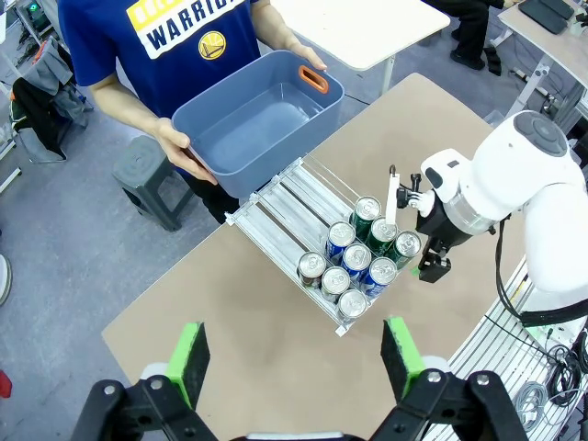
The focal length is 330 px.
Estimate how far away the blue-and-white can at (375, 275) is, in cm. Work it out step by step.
Real span: about 4.6 cm
Endpoints: (368, 270), (388, 285)
Apparent span = sqrt((388 - 368)^2 + (285 - 270)^2) = 25 px
Distance = focal length * real span / apparent span = 330 * 4.6 / 25 = 60.7 cm
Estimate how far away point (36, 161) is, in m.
2.001
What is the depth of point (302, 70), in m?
0.606
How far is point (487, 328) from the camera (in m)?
0.773
